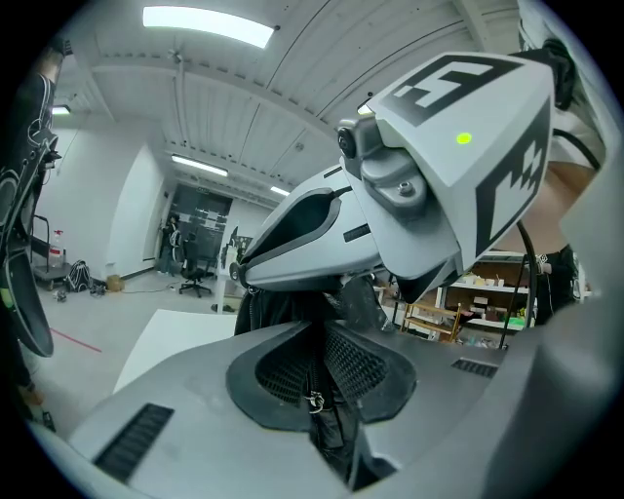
What's the camera depth reading for the surface at 317,266?
97 millimeters.
Report the depth value at the surface at 195,214.
3410 millimeters.
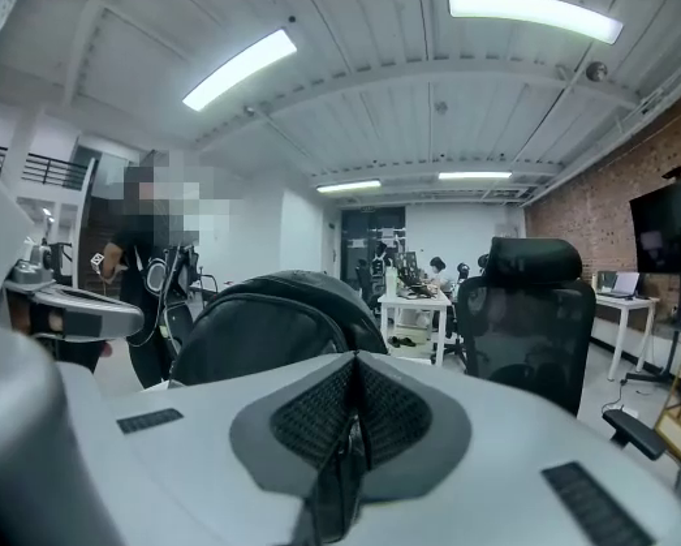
What's the camera depth reading for the office chair at 533,309?
451 millimeters.
Report the depth value at the surface at 500,232.
3356 millimeters.
